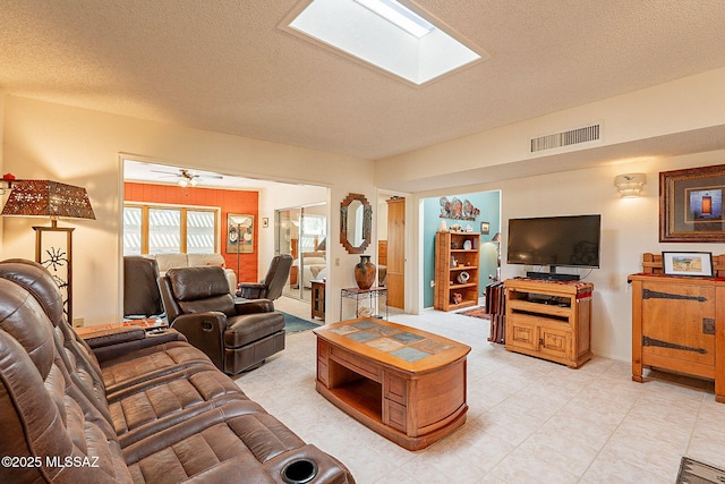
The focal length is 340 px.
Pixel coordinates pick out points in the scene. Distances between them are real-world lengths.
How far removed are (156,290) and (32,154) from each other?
2370 mm

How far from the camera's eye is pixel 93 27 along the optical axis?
77.3 inches

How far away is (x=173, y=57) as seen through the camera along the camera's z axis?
2.29m

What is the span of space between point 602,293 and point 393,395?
9.92ft

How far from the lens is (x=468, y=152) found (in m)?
3.96

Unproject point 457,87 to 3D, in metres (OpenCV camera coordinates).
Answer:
(0.76, -1.24, 2.70)

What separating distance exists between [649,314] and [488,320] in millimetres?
2481

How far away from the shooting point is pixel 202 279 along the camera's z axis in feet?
11.9

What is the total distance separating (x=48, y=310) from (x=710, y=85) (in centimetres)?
432

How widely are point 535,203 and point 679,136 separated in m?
1.67

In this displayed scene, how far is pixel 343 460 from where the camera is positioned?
195cm

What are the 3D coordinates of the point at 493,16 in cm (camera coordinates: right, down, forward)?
(73, -125, 186)

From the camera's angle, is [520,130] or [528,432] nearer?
[528,432]

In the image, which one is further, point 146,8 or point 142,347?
point 142,347

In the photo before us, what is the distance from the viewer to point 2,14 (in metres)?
1.83

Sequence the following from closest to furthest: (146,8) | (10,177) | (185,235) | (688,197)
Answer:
(146,8), (10,177), (688,197), (185,235)

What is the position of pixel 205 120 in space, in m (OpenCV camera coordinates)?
(-1.65, -1.27, 3.52)

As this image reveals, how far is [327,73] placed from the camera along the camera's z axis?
250 centimetres

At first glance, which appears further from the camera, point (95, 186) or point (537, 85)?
point (95, 186)

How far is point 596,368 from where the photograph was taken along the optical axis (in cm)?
338

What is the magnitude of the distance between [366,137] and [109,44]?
256 cm

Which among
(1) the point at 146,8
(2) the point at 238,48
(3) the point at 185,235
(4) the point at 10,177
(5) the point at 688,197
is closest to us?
(1) the point at 146,8

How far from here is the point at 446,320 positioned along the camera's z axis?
5402mm
